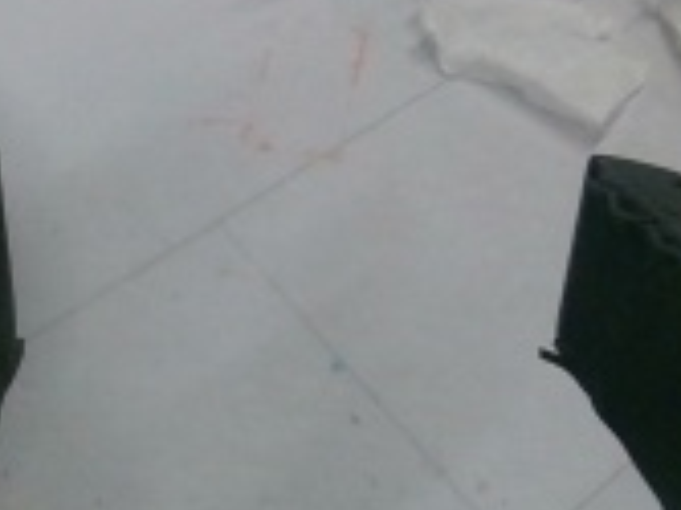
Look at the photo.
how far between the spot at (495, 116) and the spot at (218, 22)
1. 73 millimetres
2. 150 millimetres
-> 1.
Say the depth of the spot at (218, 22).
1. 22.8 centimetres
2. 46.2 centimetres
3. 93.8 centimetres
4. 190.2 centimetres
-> 1.
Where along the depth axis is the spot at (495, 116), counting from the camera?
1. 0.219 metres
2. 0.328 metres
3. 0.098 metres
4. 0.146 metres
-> 1.
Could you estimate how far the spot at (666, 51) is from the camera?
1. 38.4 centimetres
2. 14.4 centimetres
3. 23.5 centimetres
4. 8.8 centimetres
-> 3.
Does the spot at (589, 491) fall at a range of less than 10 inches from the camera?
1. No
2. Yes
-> 2.
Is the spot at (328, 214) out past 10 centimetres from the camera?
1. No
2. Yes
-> 2.
